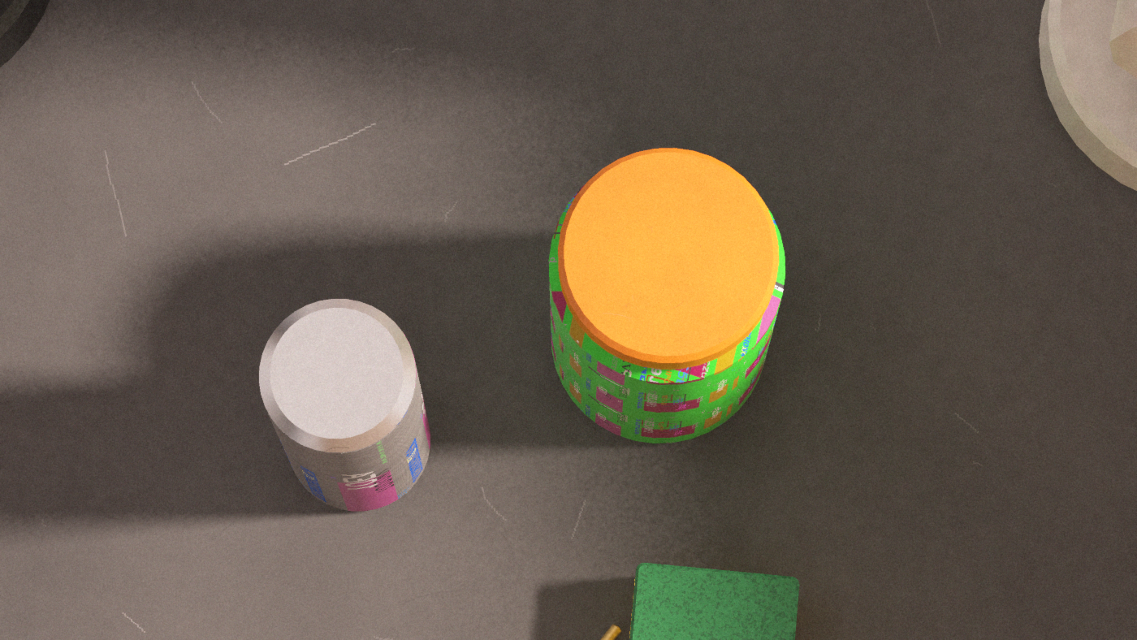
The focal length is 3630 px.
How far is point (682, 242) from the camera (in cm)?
122.0
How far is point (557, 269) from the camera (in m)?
1.24
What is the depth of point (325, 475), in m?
1.27
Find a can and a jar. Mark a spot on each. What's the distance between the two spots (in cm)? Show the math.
Can: at (346, 404), depth: about 121.8 cm
Jar: at (663, 294), depth: about 121.6 cm
Difference across the image: about 11.3 cm
Depth difference = 121.8 - 121.6 = 0.2 cm
Straight-line distance = sqrt(difference across the image^2 + depth difference^2) = sqrt(11.3^2 + 0.2^2) = 11.3 cm
